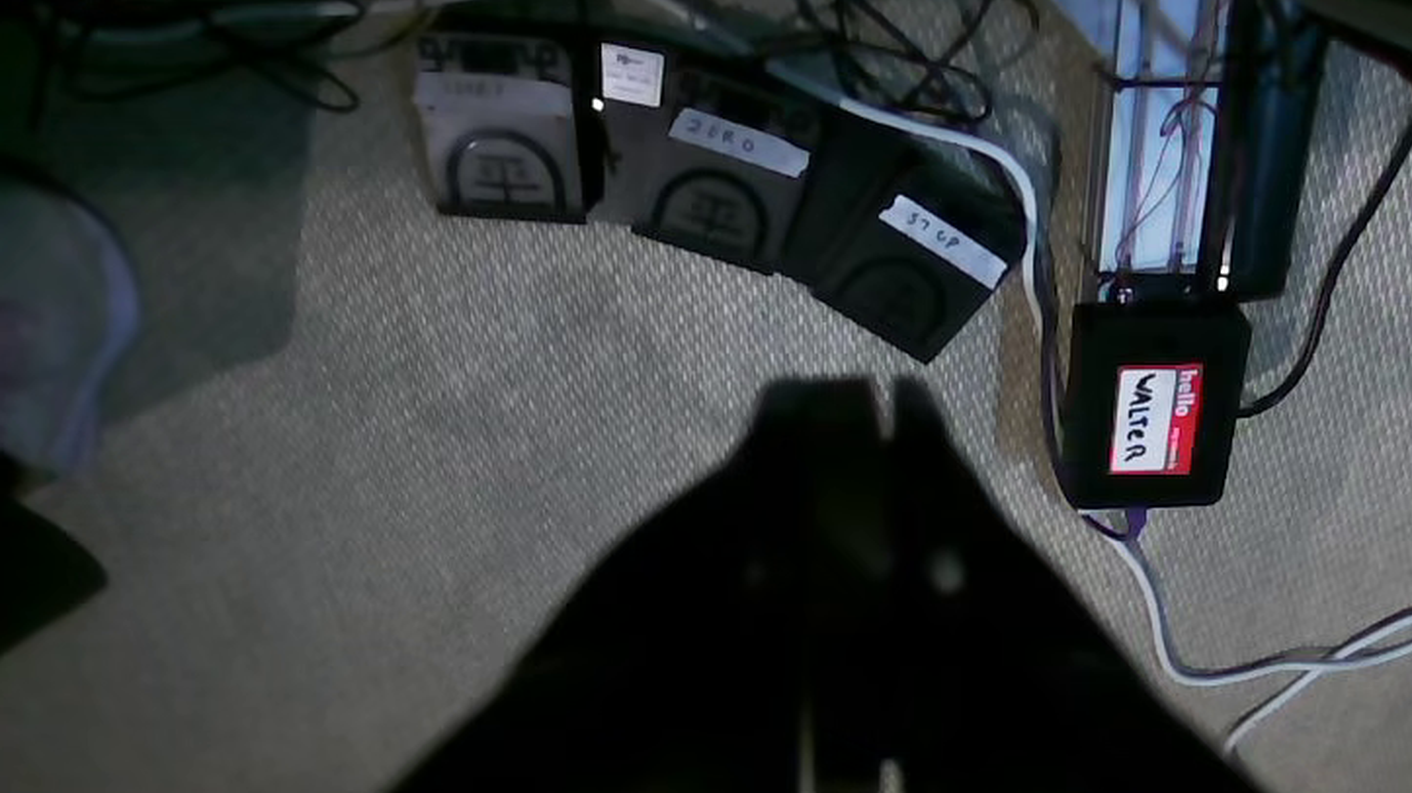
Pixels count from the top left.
From the image, the width of the labelled black box is estimated at 3.6 in.
The labelled black box sits 22.5 in from the camera.
